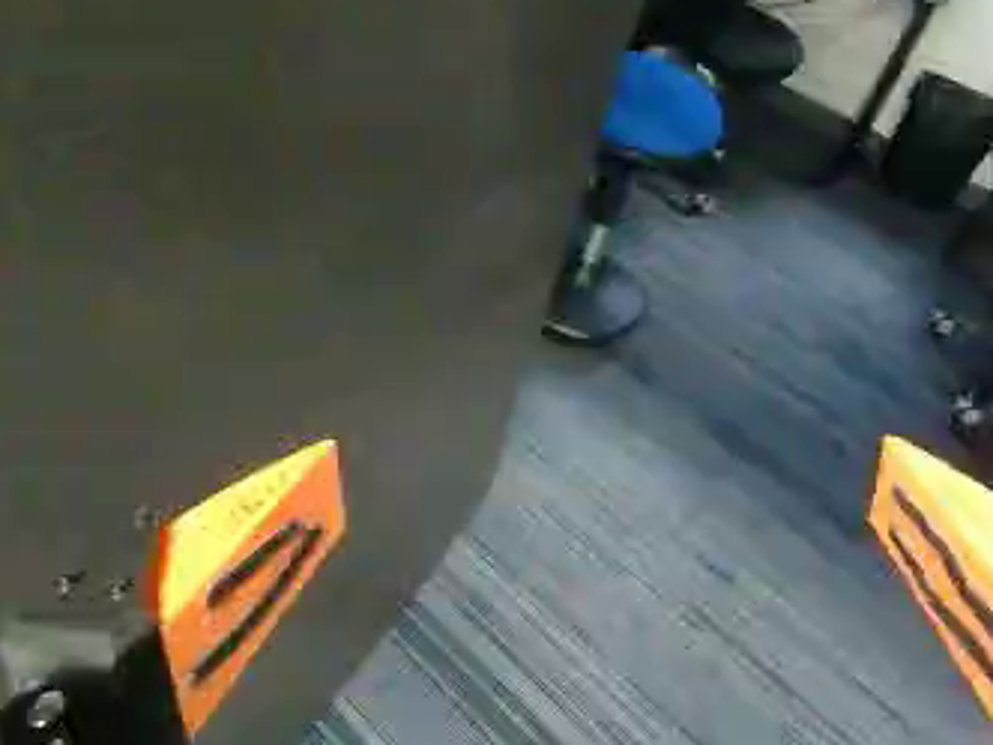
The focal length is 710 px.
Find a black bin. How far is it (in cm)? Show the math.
Pixel: (955, 124)
Edges: (898, 126), (978, 161)
Apparent size = √((978 - 898)² + (161 - 126)²) = 87 px
Real size ≈ 29.8 cm
Depth = focal length × real size / apparent size = 710 × 29.8 / 87 = 243.2 cm
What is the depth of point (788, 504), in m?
1.390
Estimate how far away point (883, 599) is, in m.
1.276
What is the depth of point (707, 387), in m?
1.583
